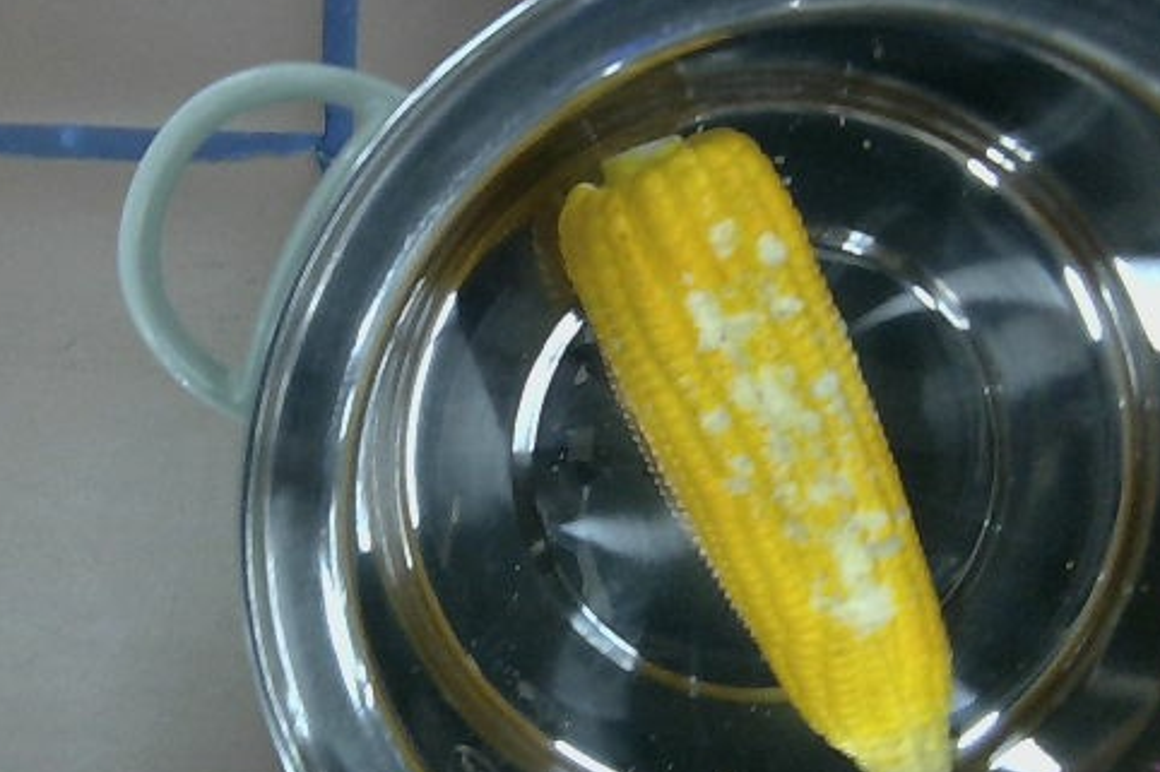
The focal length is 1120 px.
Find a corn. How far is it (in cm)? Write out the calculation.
Location: (689, 260)
Opposite edges: (683, 518), (881, 435)
Span in pixels = √((881 − 683)² + (518 − 435)²) = 215 px
Real span ≈ 4.8 cm
Distance = focal length × real span / span in pixels = 1120 × 4.8 / 215 = 25.0 cm
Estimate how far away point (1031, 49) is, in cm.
21.4
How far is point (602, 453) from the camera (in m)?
0.313
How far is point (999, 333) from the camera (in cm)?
30.0
